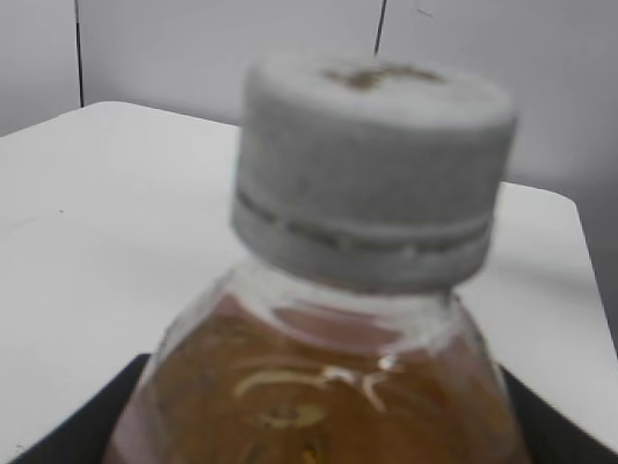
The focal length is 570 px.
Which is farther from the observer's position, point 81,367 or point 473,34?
point 473,34

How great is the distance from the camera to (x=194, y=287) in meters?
0.406

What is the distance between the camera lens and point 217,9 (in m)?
0.697

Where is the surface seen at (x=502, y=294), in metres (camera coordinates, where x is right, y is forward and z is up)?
(0.149, 0.446, -0.048)

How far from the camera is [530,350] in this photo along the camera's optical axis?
387 mm

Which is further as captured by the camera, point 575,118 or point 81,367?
point 575,118

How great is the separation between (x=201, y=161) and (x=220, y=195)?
88 mm

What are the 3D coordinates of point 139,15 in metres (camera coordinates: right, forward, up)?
(-0.218, 0.732, 0.278)

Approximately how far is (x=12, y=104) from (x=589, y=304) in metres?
0.686

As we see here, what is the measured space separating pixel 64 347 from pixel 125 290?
66 mm

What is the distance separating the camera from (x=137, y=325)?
14.17 inches

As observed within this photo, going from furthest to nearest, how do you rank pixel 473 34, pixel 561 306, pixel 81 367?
pixel 473 34, pixel 561 306, pixel 81 367

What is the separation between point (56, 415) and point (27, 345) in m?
0.062

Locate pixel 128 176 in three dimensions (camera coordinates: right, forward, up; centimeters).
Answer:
(-17.9, 56.2, 5.5)

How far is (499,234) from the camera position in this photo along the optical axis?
0.534m

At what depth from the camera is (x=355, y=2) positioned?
2.114 ft

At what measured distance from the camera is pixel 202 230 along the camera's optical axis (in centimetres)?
48.3

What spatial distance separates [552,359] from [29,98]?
68.4 cm

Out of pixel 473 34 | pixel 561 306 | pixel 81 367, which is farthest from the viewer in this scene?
pixel 473 34

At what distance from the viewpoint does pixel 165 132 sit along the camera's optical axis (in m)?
0.691

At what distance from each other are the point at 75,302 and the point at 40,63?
0.489 metres

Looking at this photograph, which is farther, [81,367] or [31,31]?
[31,31]

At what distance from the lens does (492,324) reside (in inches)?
16.02
